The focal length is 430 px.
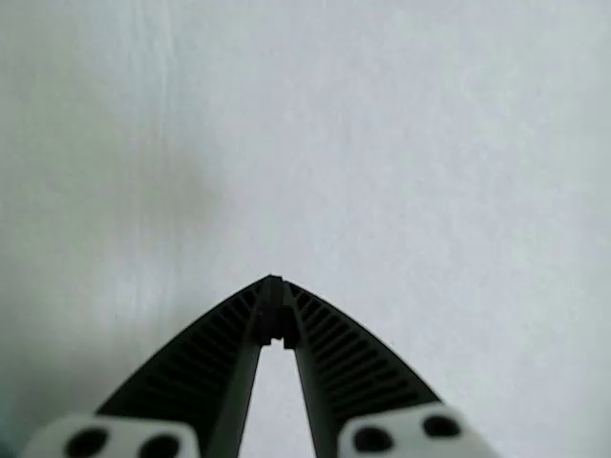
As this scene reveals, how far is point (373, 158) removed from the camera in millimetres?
164

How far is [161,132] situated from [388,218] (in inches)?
3.63

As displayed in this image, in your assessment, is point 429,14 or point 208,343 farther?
point 429,14

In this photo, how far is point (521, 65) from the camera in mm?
160

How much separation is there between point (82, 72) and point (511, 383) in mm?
204

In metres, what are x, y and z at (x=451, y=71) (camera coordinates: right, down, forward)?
(0.054, -0.059, 0.160)

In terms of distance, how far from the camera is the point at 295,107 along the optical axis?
6.36 inches

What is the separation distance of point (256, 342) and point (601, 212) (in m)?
0.14

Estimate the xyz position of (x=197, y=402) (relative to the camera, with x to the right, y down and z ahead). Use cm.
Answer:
(-2.1, 3.4, 8.4)

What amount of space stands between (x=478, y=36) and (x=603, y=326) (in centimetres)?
12.2

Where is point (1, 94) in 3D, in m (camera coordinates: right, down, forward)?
(-0.115, -0.051, 0.162)

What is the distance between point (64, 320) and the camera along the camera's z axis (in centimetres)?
17.2

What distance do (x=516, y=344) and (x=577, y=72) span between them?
4.17 inches

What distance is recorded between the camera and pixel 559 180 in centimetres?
16.4

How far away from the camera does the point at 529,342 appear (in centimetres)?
17.0

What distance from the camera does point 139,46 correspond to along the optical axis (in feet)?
0.53

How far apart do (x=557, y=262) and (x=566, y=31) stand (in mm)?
86

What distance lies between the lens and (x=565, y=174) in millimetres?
164

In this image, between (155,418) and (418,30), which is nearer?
(155,418)

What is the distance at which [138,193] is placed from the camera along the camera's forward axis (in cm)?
16.6

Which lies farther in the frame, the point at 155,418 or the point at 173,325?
the point at 173,325
